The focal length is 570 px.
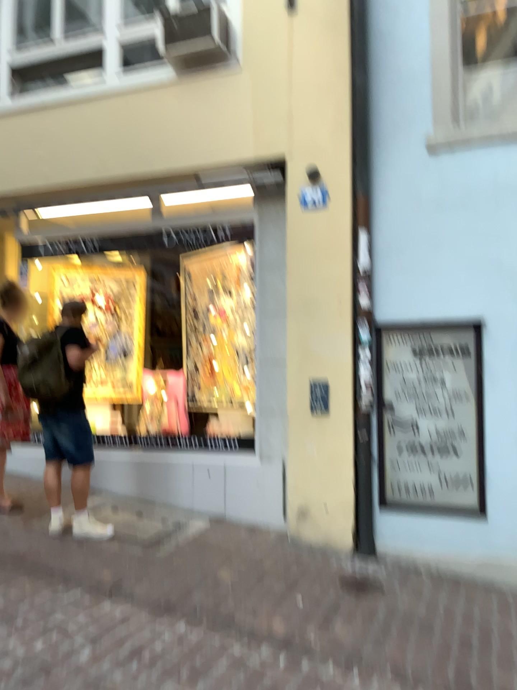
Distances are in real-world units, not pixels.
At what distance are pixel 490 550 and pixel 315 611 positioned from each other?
4.29ft

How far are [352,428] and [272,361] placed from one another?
879 millimetres

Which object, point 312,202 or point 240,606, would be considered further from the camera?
point 312,202

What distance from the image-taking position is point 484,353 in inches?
154

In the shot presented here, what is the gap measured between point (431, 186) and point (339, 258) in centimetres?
84

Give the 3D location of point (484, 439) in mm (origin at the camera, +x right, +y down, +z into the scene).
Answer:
(1537, 688, 3885)

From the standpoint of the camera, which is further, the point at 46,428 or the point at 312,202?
the point at 312,202

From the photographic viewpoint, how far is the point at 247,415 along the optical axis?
4.80 m

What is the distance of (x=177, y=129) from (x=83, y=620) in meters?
3.67

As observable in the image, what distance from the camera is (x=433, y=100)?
4215 mm

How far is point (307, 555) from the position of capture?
13.8 ft

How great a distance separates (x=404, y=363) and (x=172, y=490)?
2207mm

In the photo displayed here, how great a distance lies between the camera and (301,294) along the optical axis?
437cm

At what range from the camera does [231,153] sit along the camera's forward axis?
184 inches

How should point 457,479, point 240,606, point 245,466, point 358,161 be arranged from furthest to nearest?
1. point 245,466
2. point 358,161
3. point 457,479
4. point 240,606

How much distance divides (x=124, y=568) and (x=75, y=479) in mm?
783

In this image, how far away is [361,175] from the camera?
430 cm

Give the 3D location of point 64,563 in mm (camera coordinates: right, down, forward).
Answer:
(-1238, 1448, 3689)

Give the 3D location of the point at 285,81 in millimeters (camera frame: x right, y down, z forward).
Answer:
(222, -2035, 4562)

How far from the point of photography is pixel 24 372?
3947mm

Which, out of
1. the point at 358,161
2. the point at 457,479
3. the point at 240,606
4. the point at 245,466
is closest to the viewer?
the point at 240,606

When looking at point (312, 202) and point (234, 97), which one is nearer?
point (312, 202)

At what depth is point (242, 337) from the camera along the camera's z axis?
4.86 metres
